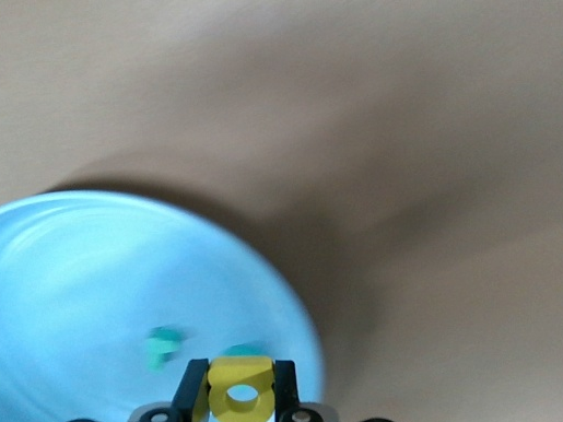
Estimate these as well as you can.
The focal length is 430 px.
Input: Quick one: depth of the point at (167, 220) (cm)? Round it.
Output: About 19 cm.
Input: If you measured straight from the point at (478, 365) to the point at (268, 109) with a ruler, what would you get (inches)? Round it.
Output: Around 7 in.
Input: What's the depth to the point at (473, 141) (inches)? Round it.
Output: About 7 in.
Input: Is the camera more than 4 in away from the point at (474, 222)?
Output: yes
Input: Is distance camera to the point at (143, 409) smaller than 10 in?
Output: yes
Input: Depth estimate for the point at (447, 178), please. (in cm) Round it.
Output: Around 18 cm.
